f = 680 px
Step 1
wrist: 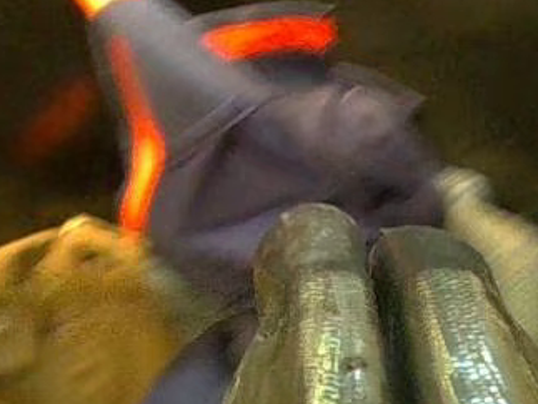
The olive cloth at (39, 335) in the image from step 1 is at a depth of 29.6 centimeters.
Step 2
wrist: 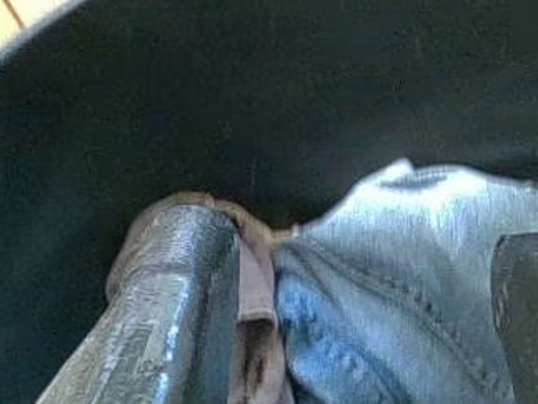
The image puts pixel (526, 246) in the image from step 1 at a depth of 25.8 centimeters.
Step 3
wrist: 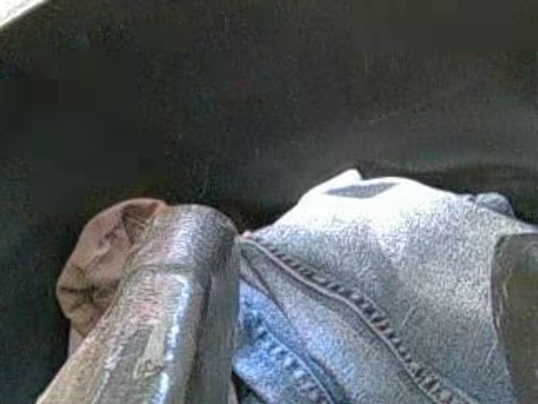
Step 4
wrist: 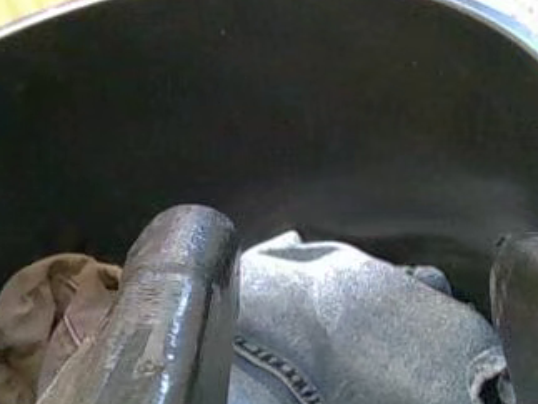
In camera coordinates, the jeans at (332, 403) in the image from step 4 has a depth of 33.3 centimeters.
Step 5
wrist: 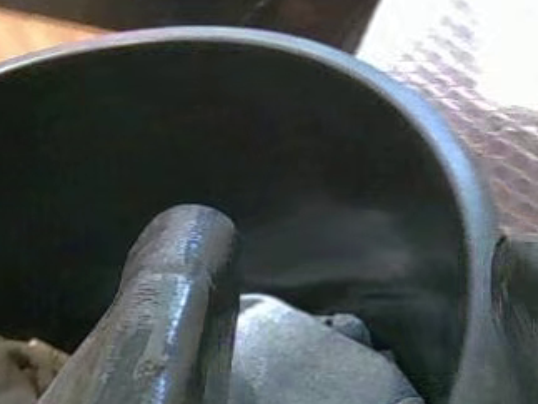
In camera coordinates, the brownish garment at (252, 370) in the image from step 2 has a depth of 31.1 centimeters.
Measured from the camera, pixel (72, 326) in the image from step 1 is 29.7 centimeters away.
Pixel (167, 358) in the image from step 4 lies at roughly 6.4 centimeters from the camera.
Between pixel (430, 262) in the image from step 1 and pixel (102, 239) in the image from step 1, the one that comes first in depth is pixel (430, 262) in the image from step 1.
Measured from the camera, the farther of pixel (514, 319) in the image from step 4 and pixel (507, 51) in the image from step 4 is pixel (507, 51) in the image from step 4.
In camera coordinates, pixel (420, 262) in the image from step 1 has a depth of 7.4 centimeters.
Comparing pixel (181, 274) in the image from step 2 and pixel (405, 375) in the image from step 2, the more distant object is pixel (405, 375) in the image from step 2.
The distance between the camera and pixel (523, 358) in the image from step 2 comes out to 8.7 centimeters.
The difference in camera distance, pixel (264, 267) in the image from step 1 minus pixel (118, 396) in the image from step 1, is -20.0 centimeters.
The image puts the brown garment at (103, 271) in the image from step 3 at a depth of 37.3 centimeters.
